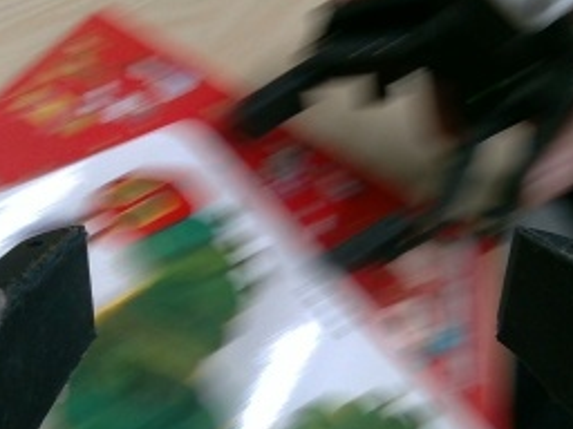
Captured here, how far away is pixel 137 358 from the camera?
0.151 m

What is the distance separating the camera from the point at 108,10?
258mm

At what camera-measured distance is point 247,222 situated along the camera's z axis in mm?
204

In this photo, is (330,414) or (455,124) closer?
(330,414)

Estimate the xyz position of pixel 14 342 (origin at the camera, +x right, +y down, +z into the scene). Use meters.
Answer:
(-0.038, 0.018, 0.064)

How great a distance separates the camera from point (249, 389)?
163 millimetres

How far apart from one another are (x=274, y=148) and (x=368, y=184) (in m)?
0.058

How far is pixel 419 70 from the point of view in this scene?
211 millimetres

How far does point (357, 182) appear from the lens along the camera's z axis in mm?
262

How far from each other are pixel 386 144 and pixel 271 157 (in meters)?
0.107

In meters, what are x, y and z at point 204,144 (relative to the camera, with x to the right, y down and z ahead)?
(-0.037, -0.032, 0.220)

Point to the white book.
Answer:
(3, 240)

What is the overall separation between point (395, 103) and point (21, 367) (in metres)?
0.325

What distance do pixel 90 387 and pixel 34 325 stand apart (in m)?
0.081

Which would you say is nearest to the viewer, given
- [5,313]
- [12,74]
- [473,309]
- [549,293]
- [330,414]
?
[5,313]

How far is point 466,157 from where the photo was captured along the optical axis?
0.651ft

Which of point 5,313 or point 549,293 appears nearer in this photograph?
point 5,313

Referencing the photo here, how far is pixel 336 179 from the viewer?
10.04 inches
